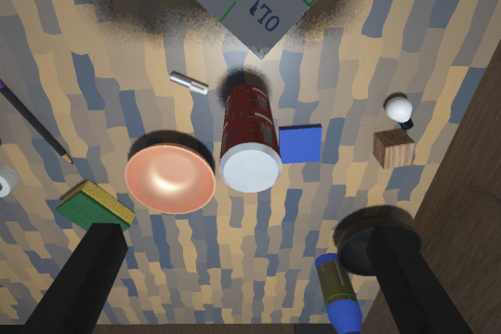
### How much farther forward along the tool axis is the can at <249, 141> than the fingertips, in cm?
To be level with the can at <249, 141>, the gripper must still advance 10.2 centimeters.

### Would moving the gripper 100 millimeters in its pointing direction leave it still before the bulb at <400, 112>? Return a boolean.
true

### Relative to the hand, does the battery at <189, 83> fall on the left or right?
The lateral correction needed for the battery at <189, 83> is to the left.

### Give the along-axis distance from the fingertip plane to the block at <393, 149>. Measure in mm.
Along where the gripper points, the separation between its tips and the block at <393, 149> is 200 millimeters.

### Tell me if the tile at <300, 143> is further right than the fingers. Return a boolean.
true

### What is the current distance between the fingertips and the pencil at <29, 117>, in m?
The distance from the fingertips to the pencil at <29, 117> is 0.353 meters.

